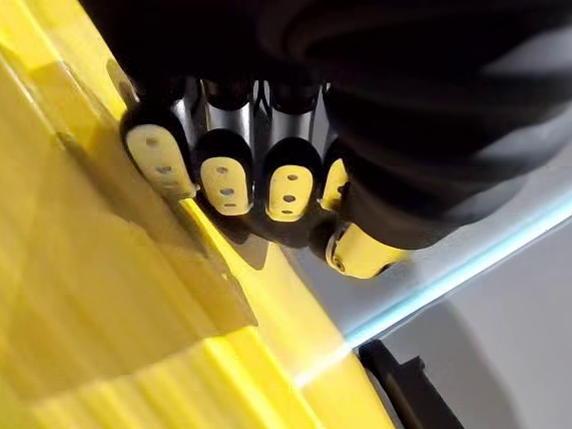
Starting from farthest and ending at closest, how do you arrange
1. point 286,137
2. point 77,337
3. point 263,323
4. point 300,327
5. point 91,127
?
point 300,327, point 263,323, point 286,137, point 91,127, point 77,337

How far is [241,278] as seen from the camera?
0.145 metres

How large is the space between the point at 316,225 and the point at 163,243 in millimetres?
85

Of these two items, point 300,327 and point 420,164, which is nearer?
point 420,164

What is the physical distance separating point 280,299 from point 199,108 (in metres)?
0.114

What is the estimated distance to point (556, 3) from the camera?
3.4cm

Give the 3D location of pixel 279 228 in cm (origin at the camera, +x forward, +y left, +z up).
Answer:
(15.7, 0.3, -0.7)

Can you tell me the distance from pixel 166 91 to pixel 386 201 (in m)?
0.058

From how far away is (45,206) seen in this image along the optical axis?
0.191 feet

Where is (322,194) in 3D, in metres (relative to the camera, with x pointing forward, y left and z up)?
(0.102, -0.012, 0.007)

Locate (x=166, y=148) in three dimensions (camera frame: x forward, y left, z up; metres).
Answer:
(0.079, 0.030, 0.017)

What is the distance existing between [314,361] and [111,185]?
0.123 metres

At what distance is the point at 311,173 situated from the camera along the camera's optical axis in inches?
3.63

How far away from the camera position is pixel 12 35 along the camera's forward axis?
3.02 inches

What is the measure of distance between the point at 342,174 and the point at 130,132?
55 mm

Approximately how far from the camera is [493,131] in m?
0.047

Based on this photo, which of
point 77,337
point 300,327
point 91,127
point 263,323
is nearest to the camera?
point 77,337

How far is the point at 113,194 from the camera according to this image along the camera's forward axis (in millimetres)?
67

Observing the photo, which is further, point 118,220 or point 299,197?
point 299,197

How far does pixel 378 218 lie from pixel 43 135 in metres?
0.080

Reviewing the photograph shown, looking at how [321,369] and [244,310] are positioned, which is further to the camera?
[321,369]

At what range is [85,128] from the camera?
7.2cm

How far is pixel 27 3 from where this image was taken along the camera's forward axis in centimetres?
9.2
